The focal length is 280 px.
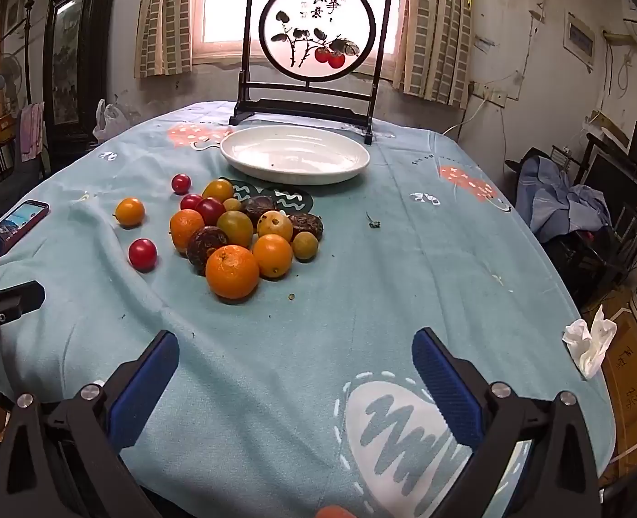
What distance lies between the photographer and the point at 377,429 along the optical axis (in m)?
0.15

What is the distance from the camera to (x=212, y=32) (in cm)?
105.3

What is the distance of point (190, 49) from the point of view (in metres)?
0.97

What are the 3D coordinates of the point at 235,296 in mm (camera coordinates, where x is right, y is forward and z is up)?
(-67, 222, -31)

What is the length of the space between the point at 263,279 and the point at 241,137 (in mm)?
357

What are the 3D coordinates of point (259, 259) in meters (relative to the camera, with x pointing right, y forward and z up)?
(-0.052, 0.245, 0.000)

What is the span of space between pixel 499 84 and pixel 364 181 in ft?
3.95

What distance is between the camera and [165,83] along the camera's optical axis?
114.6 cm

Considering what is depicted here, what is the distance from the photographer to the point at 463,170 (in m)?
0.55

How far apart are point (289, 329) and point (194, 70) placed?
149.4 centimetres

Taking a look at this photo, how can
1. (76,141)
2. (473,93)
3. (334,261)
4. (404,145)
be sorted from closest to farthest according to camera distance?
(334,261), (404,145), (473,93), (76,141)

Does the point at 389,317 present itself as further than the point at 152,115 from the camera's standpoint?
No

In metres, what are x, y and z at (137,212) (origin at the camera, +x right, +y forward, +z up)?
(-0.215, 0.280, 0.055)

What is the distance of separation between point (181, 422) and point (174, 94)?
5.256ft

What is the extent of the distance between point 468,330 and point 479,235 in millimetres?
186

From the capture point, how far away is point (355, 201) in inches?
15.33

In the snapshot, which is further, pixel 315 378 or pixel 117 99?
pixel 117 99

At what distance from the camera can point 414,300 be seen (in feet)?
0.84

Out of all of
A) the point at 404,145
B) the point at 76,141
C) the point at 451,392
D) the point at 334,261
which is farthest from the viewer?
the point at 76,141

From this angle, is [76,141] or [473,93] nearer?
[473,93]

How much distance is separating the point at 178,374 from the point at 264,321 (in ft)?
0.27

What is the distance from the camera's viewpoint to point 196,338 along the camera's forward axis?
0.17 metres

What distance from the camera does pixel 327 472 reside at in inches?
4.94
